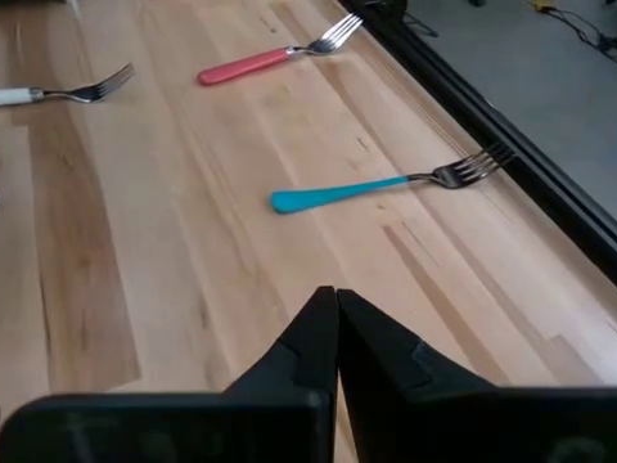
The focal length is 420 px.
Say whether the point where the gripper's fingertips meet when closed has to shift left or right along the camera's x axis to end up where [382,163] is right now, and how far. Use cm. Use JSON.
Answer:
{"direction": "right", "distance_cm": 5.3}

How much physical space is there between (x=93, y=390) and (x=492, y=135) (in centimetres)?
36.0

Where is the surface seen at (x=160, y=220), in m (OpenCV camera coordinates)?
(-0.102, -0.007, 0.282)

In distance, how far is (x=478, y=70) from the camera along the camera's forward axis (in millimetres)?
2307

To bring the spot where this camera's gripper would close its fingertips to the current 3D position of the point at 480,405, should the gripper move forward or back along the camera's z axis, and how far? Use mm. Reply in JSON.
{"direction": "back", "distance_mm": 71}

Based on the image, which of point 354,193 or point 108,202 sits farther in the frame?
point 354,193

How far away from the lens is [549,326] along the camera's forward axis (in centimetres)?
27.3

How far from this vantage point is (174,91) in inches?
14.62

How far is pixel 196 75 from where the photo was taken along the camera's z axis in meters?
0.391

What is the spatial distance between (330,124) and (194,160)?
0.127m

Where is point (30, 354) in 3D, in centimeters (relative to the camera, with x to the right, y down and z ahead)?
(-14.8, 6.5, 21.6)

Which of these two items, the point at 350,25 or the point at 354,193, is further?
the point at 350,25

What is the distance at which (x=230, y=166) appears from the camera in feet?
1.061

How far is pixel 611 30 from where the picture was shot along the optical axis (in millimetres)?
2850

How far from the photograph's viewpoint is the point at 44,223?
0.267m

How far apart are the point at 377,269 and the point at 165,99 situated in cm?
23.8

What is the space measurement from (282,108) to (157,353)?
241mm

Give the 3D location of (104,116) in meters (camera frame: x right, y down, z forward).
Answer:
(-0.168, -0.095, 0.338)

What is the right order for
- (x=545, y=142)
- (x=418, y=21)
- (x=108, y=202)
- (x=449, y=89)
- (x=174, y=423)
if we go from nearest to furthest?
(x=174, y=423)
(x=108, y=202)
(x=449, y=89)
(x=545, y=142)
(x=418, y=21)

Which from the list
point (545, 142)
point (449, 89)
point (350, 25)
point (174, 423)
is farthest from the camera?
point (545, 142)

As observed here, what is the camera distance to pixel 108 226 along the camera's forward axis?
27.3 cm

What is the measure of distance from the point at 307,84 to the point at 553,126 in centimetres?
207.7

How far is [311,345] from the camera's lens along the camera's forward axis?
0.234ft

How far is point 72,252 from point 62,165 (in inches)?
3.22

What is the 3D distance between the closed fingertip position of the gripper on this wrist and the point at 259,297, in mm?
155

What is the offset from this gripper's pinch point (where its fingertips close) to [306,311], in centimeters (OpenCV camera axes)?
(-0.9, -0.2, -2.1)

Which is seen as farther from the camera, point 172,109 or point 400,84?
point 400,84
